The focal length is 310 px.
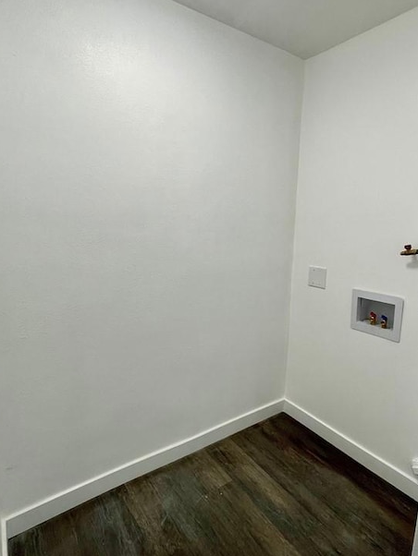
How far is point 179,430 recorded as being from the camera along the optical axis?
6.18 feet

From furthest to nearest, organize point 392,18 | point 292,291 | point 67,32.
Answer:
point 292,291 > point 392,18 > point 67,32

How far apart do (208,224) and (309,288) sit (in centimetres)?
85

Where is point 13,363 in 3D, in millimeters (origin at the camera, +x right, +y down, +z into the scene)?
(-825, 357, 1336)

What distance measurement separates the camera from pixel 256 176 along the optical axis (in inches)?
74.3

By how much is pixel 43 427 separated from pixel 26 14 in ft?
5.61

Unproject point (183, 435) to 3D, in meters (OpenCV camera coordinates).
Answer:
(-0.15, 0.94, 1.91)

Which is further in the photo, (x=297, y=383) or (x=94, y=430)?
(x=297, y=383)

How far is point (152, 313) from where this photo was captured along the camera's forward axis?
166 cm

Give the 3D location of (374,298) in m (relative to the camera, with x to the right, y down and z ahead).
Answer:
(0.92, 0.11, 1.75)

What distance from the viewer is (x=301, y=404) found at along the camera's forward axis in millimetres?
2238

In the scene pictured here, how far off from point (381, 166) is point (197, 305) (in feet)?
4.12

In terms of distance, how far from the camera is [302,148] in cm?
203

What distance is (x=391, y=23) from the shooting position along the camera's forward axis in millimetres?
1532

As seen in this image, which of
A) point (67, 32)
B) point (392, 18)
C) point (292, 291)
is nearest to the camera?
point (67, 32)

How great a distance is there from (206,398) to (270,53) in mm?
2119

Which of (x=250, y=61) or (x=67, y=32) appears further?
(x=250, y=61)

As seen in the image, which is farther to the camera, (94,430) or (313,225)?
(313,225)

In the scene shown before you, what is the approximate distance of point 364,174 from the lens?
5.67ft

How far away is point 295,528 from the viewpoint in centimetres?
150

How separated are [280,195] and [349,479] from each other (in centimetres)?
171

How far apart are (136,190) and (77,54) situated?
1.96 feet

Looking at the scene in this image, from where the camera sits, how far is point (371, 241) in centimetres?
174
